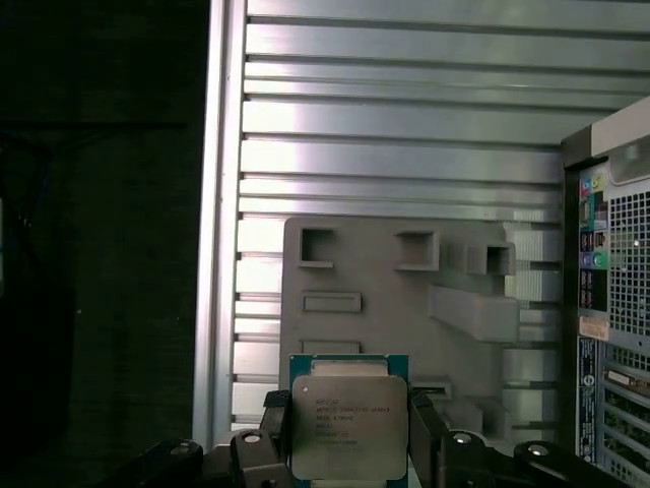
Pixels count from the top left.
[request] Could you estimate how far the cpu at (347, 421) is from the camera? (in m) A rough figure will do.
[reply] Approximately 0.15 m
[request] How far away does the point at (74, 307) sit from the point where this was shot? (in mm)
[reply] Approximately 1213 mm
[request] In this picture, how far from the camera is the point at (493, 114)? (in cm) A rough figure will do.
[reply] Approximately 41 cm
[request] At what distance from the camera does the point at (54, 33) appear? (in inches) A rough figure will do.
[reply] Approximately 49 in
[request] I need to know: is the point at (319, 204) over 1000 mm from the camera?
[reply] No
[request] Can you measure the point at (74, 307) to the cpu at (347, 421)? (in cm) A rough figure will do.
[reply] Approximately 132 cm
